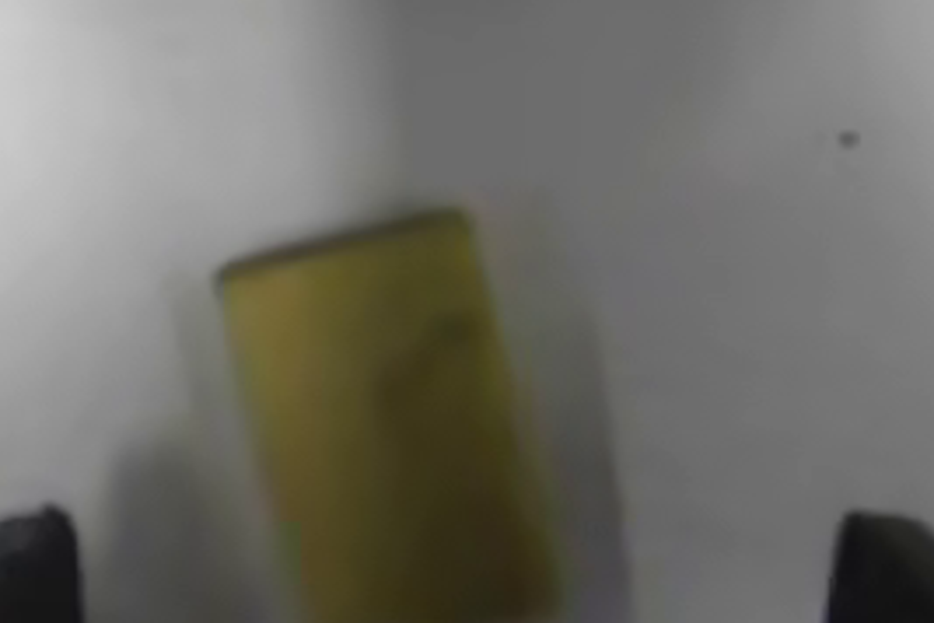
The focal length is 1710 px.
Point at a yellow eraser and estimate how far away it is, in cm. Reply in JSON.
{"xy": [369, 355], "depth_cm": 13.9}
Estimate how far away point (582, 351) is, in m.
0.150
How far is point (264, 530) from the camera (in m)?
0.149
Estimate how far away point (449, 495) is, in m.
0.141
